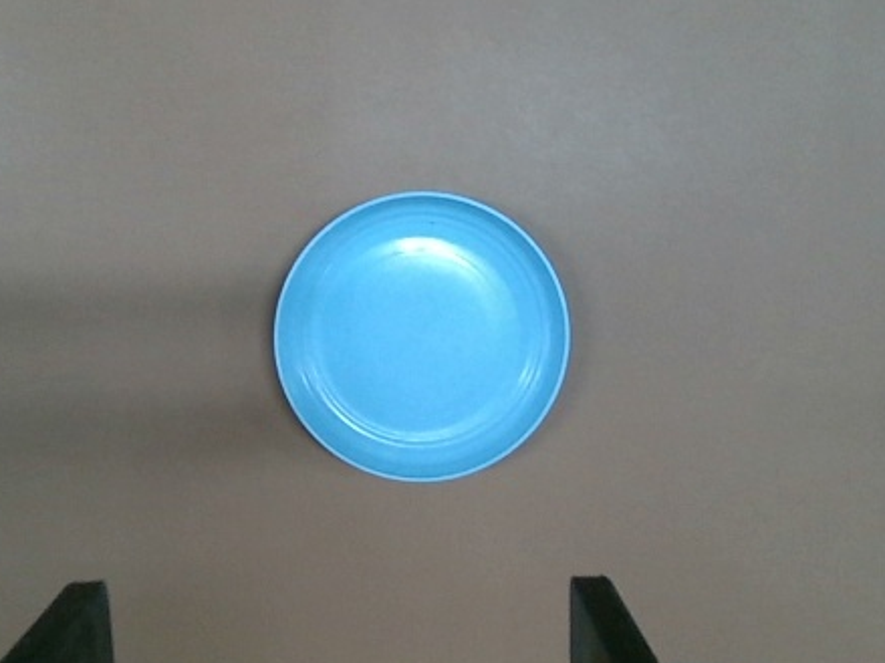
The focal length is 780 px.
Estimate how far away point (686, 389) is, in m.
0.549
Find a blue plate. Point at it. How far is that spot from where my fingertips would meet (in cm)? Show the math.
Where the fingertips would meet: pixel (342, 589), depth ≈ 16.4 cm
Blue plate: pixel (422, 311), depth ≈ 53.6 cm
Forward = object depth - fingertip depth = 53.6 - 16.4 = 37.2 cm
Right of the fingertips ≈ 3.0 cm
Down from the fingertips ≈ -5.6 cm
Straight-line distance = √(forward² + right² + down²) = √(37.2² + 3.0² + (-5.6)²) = 37.7 cm
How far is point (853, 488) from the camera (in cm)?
55.8
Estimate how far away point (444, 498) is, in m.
0.560
